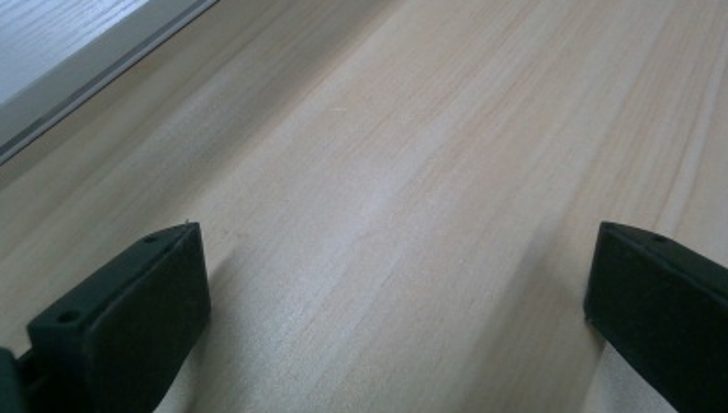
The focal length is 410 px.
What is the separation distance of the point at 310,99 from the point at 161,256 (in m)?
0.075

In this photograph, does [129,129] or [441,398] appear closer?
[441,398]

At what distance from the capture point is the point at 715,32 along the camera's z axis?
5.82 inches

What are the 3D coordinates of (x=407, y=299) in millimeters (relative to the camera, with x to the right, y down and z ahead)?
(11, 23, 98)

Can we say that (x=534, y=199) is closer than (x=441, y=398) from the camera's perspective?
No

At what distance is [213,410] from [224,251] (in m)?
0.037

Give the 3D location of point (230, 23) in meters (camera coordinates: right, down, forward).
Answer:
(-0.048, -0.066, 0.144)

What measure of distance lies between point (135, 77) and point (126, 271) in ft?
0.310

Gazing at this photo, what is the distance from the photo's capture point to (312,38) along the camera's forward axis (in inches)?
5.56

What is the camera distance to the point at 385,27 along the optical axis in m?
0.145

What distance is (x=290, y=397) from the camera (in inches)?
3.42

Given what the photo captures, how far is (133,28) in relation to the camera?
123 millimetres

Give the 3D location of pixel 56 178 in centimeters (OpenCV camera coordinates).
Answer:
(-8.7, -0.8, 11.1)

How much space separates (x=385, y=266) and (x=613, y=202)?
2.61 inches

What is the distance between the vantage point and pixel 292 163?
0.116 meters

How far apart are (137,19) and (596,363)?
15.8cm

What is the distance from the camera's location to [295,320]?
95mm

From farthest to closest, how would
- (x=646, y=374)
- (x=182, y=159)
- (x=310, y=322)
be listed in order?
(x=182, y=159)
(x=310, y=322)
(x=646, y=374)

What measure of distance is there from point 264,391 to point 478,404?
0.047 m

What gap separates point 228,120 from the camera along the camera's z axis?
12.3 centimetres

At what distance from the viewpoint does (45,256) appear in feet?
0.330

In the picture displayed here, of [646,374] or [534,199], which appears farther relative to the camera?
[534,199]

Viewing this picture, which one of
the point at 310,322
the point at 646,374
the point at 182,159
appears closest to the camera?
the point at 646,374
